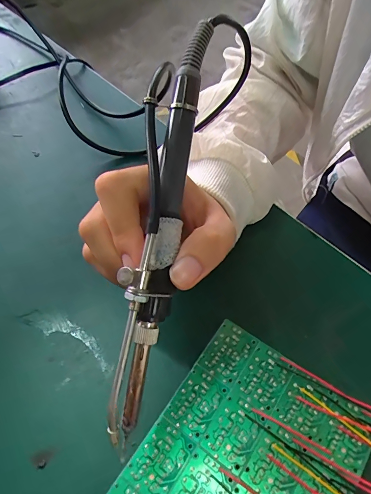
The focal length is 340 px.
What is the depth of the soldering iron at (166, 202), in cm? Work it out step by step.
Edges: (240, 24), (109, 437)
Physical size parallel to the image plane ~ 19.8 cm
Size in pixels = sqrt((240 - 109)**2 + (437 - 24)**2) = 433 px
Depth = focal length * physical size / size in pixels = 340 * 19.8 / 433 = 15.5 cm
